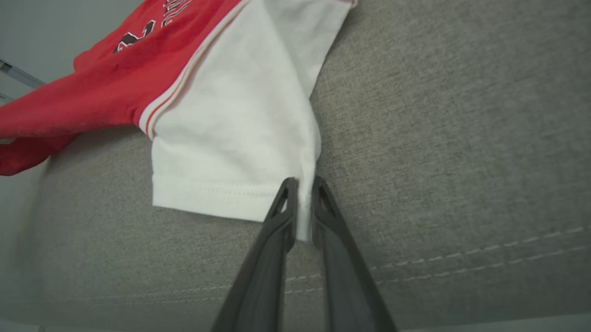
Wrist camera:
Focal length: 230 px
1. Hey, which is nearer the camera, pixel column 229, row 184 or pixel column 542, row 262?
Pixel column 542, row 262
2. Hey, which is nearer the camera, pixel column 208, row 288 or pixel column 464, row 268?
Pixel column 464, row 268
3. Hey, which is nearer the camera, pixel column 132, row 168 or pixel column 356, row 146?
Pixel column 356, row 146
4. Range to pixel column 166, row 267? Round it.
0.15 m
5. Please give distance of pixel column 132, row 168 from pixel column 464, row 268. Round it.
0.22 m
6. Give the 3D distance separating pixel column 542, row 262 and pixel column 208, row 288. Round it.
0.15 m
